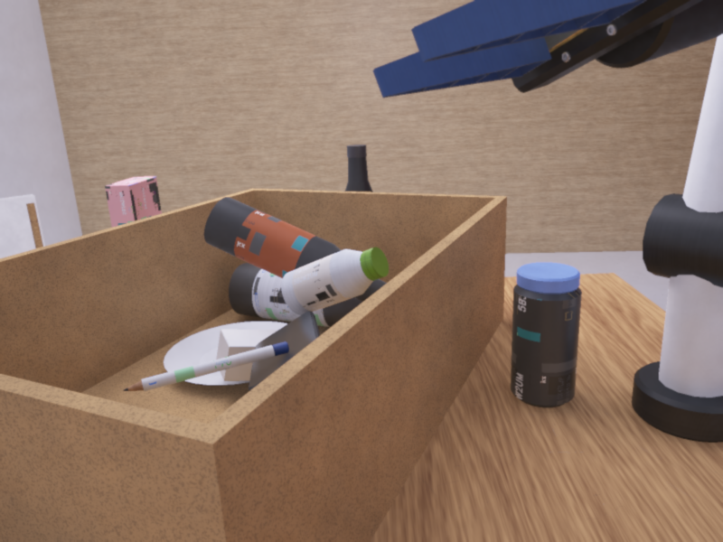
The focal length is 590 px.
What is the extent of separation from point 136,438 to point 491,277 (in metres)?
0.525

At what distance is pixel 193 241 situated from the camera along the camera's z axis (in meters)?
0.796

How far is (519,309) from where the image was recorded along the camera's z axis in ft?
1.857

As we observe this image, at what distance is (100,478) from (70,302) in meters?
0.393

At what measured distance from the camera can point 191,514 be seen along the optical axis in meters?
0.264

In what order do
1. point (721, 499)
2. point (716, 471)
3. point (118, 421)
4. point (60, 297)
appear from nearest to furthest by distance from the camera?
point (118, 421) < point (721, 499) < point (716, 471) < point (60, 297)

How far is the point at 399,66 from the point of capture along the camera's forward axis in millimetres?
291

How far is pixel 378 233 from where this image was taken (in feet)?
2.765

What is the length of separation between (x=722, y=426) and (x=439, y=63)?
417 mm

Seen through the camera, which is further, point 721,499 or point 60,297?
point 60,297

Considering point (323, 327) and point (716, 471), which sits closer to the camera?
point (716, 471)

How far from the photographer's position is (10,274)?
563mm

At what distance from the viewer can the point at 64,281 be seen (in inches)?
24.35

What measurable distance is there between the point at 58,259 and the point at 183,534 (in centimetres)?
43.3

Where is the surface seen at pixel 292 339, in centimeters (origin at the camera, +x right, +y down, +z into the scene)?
(-6.3, 6.2, 53.0)

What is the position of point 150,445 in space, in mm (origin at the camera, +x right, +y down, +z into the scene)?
(-95, 78, 263)

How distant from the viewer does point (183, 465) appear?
0.257 metres

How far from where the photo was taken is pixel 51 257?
23.72 inches

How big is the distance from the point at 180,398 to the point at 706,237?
1.721 ft

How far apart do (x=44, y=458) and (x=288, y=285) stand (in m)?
0.313

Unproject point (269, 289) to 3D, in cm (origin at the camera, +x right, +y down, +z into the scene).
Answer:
(-12.4, 2.5, 79.3)

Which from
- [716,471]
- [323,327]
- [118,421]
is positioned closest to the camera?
[118,421]

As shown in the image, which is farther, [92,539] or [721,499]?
[721,499]
